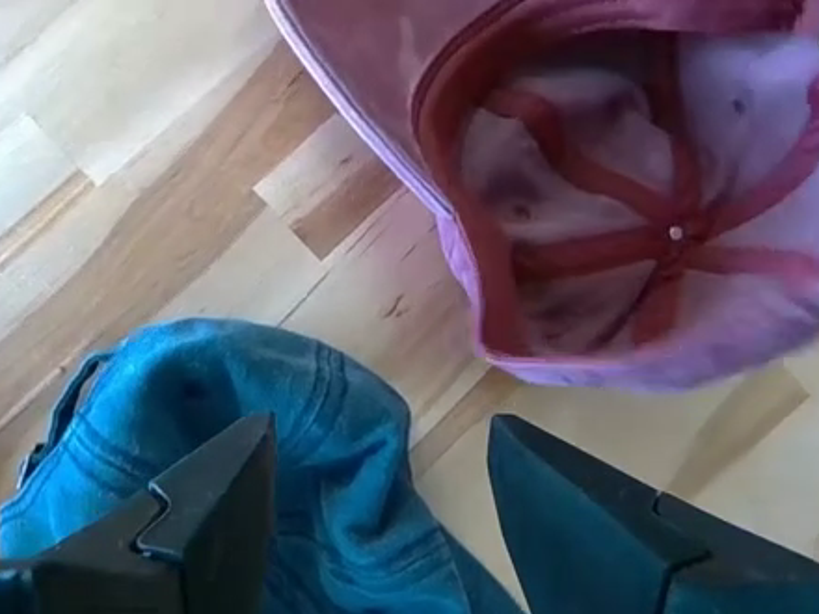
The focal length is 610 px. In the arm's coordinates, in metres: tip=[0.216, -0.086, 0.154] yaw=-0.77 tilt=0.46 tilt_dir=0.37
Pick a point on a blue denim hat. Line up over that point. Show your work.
Blue denim hat: pixel (347, 456)
Going straight down, the gripper lands at: (314, 416)
Error right in the picture ≈ 0.012 m
Error up in the picture ≈ -0.014 m
Picture right, in the arm's axes = (cos(yaw), sin(yaw)) = (cos(-0.77), sin(-0.77)) = (0.718, -0.696)
Picture up, in the arm's axes = (-sin(yaw), cos(yaw)) = (0.696, 0.718)
Move = error right × picture right + error up × picture up = 0.012 × (0.718, -0.696) + (-0.014) × (0.696, 0.718) = (-0.001, -0.018) m
Target = tip + move = (0.216, -0.086) + (-0.001, -0.018) = (0.215, -0.104) m
Length of the move = √((-0.001)² + (-0.018)²) = 0.018 m
Already lined up (within 0.02 m)? 0.018 < 0.02, so yes
